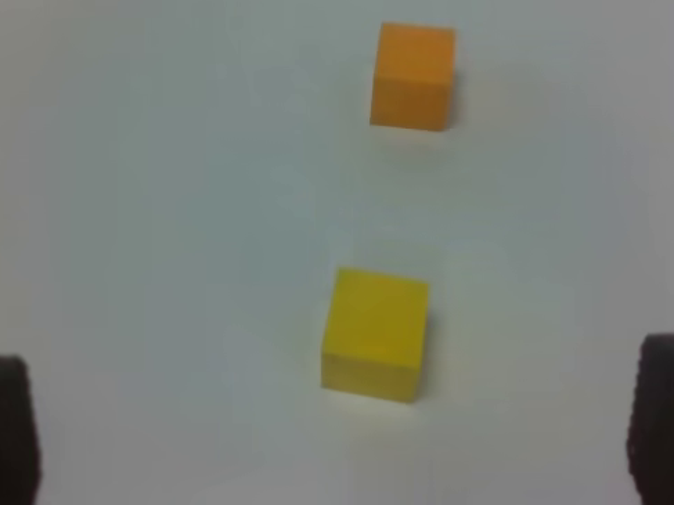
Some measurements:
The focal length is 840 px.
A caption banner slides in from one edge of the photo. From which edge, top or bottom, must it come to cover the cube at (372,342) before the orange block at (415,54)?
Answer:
Bottom
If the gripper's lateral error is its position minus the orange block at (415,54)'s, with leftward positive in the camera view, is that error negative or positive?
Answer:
Positive
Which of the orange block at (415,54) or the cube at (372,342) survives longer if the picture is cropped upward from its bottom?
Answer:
The orange block
